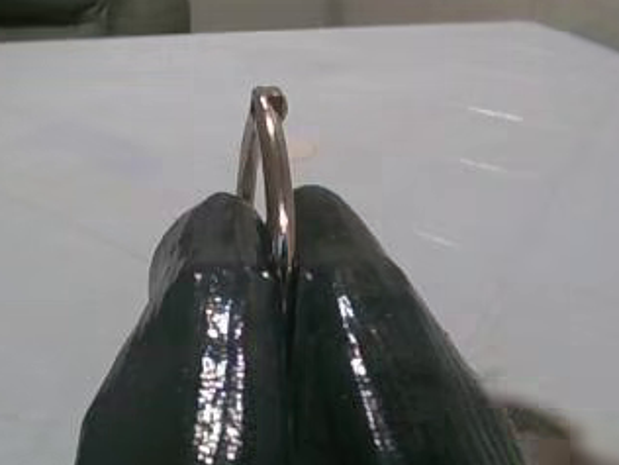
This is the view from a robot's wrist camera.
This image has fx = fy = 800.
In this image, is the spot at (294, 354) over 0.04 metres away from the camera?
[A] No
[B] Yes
B
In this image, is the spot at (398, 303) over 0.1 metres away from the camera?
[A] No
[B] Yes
A
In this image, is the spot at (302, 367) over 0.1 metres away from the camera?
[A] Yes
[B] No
B
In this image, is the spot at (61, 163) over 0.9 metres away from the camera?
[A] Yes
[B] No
B
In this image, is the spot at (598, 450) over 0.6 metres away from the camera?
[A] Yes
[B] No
B
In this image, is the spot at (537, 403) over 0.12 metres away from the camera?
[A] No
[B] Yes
B
